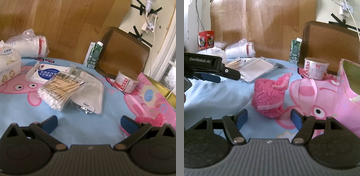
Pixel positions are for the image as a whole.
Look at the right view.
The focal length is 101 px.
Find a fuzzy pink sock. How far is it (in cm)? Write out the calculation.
Position in the image: (268, 97)
Edge pixels: (254, 90), (284, 96)
Size in pixels = √((284 − 254)² + (96 − 90)²) = 31 px
Actual size ≈ 4.1 cm
Distance from the camera = focal length × actual size / size in pixels = 101 × 4.1 / 31 = 13.4 cm
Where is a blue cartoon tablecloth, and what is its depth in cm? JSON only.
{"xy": [217, 97], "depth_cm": 19.0}
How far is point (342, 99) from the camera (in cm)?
11.3
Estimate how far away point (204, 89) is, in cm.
21.5
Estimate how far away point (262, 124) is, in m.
0.139
